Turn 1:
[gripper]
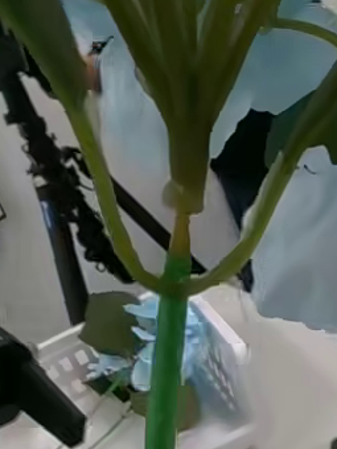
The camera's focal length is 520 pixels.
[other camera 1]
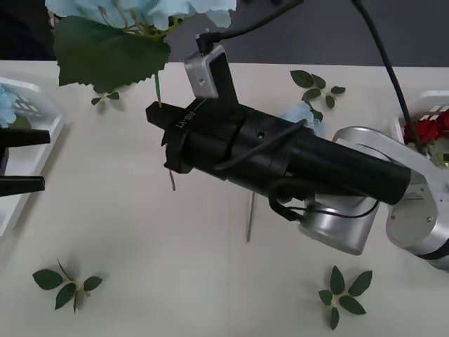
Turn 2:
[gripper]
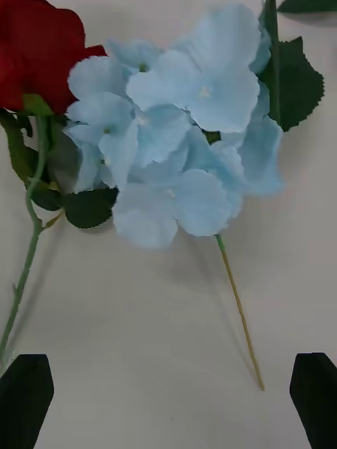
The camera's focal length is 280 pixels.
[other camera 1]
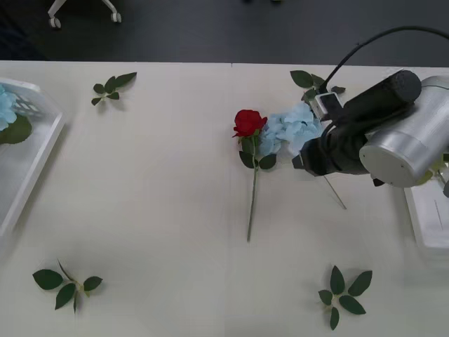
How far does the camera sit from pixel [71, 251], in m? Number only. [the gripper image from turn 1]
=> 1.16
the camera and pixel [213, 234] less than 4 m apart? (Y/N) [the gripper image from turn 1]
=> Y
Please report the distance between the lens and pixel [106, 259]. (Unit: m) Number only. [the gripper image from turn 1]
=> 1.09
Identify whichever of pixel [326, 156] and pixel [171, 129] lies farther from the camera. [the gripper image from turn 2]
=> pixel [326, 156]
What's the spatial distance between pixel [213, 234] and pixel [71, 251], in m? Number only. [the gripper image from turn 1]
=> 1.40
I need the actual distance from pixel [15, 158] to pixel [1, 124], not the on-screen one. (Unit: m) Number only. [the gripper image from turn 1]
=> 0.13
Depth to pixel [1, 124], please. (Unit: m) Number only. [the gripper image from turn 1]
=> 2.02
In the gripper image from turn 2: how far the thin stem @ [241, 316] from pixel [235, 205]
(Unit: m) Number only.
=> 0.13
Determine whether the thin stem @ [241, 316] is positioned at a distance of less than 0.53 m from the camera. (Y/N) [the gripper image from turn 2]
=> Y
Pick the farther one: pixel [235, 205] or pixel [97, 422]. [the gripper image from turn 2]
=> pixel [97, 422]
